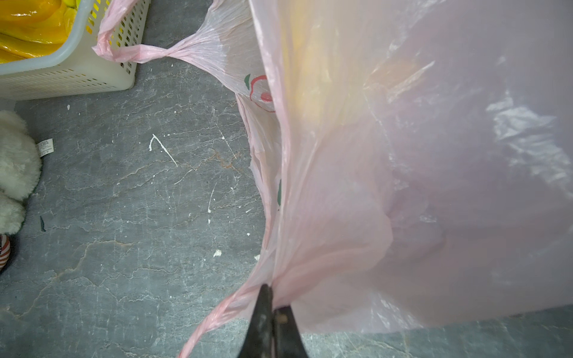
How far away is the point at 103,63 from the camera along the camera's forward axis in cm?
25.1

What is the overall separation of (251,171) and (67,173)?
0.314 metres

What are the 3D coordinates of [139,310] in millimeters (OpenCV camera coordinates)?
(-175, 157, 257)

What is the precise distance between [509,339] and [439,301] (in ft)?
0.182

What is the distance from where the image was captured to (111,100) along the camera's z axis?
0.333 meters

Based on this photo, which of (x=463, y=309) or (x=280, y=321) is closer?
(x=280, y=321)

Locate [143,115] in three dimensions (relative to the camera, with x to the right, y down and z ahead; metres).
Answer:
(-0.208, -0.094, 0.314)

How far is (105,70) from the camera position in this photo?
0.844 feet

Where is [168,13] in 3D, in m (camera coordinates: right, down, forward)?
(-0.184, -0.264, 0.342)

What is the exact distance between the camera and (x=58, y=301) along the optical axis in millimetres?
285

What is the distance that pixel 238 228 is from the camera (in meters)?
0.250

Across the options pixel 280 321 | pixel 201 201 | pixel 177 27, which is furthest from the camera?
pixel 177 27

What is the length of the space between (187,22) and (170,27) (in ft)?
0.106

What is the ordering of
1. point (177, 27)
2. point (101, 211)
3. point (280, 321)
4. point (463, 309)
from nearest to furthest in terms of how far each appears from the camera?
point (280, 321) < point (463, 309) < point (101, 211) < point (177, 27)

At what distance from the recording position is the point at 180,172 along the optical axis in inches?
11.08

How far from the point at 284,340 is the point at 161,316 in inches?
10.33

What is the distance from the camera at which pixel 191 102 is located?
11.77 inches

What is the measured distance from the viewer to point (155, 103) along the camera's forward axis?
31.3 cm

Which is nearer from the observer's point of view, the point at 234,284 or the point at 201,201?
the point at 234,284

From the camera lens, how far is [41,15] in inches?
12.51

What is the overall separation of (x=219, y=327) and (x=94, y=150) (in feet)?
1.039

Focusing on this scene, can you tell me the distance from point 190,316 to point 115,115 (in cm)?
31.0

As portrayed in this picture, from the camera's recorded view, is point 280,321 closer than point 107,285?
Yes
